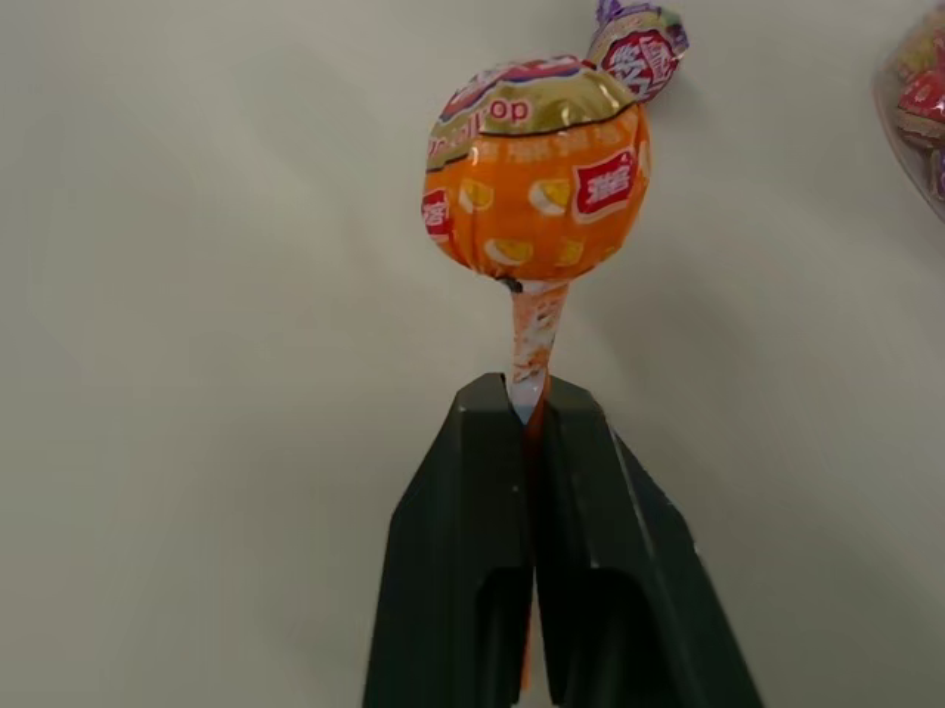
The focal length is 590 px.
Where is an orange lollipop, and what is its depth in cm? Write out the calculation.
Position in the image: (539, 146)
Endpoints: (427, 174), (597, 263)
Apparent size = √((597 − 427)² + (263 − 174)²) = 192 px
Real size ≈ 2.5 cm
Distance from the camera = focal length × real size ÷ apparent size = 590 × 2.5 ÷ 192 = 7.7 cm
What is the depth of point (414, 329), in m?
0.127
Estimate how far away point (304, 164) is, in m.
0.141
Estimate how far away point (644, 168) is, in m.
0.075
